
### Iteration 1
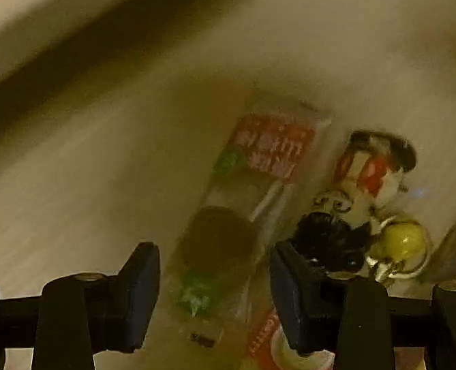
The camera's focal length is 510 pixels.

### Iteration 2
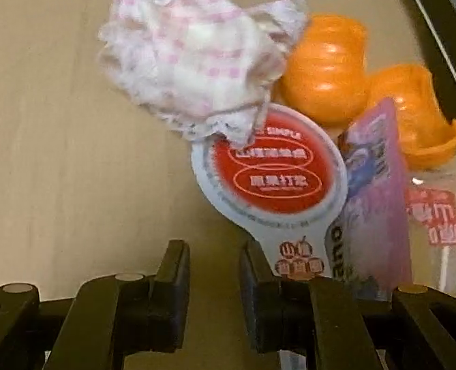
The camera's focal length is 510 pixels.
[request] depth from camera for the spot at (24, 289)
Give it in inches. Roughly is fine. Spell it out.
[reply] four inches
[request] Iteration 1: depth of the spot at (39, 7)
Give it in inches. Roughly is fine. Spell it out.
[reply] five inches
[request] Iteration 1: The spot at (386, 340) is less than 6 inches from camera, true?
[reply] yes
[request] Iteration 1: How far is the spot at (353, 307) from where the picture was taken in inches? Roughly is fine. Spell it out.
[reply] four inches
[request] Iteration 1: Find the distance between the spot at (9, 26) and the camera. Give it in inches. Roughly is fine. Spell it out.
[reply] five inches
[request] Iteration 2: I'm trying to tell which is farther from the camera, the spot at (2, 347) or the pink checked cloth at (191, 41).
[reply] the pink checked cloth at (191, 41)
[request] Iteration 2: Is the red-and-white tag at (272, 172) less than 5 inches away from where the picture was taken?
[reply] no
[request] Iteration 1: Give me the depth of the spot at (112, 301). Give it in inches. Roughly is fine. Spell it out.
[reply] four inches
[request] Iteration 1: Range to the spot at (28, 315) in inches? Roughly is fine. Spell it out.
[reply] three inches
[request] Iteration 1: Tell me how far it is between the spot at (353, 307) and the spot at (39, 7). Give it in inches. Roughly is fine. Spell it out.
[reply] four inches
